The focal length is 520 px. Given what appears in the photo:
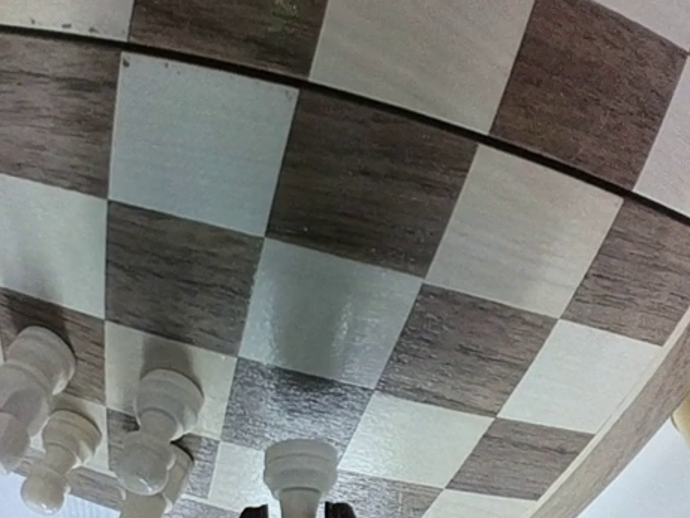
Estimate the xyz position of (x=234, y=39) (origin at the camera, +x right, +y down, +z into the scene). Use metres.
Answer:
(-0.017, -0.035, 0.075)

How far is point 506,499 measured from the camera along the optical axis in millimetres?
132

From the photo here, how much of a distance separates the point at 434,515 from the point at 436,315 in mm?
73

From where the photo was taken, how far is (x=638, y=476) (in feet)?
0.546

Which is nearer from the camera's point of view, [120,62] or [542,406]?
[120,62]

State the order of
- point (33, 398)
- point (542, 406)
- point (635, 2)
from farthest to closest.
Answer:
point (542, 406), point (33, 398), point (635, 2)

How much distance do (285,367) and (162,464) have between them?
0.109 ft

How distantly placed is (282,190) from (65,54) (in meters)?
0.046

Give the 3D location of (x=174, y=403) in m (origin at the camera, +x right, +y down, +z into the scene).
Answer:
(-0.037, 0.032, 0.106)

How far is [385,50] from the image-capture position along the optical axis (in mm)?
76

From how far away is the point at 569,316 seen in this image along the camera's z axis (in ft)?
0.326

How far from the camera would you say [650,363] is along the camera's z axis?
106 millimetres

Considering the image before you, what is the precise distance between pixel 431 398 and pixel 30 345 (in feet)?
0.303

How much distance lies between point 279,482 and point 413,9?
0.089 meters

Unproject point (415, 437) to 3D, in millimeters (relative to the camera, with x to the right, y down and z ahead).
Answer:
(17, 43, 118)

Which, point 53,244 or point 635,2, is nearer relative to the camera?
point 635,2

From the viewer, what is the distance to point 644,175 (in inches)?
3.30

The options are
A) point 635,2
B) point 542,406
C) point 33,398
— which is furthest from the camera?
point 542,406

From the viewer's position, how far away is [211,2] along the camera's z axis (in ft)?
0.236

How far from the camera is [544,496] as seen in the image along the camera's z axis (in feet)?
0.431

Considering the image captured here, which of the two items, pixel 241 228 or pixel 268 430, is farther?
pixel 268 430

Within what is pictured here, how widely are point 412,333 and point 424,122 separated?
4.3 cm

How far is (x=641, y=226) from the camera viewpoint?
89 millimetres
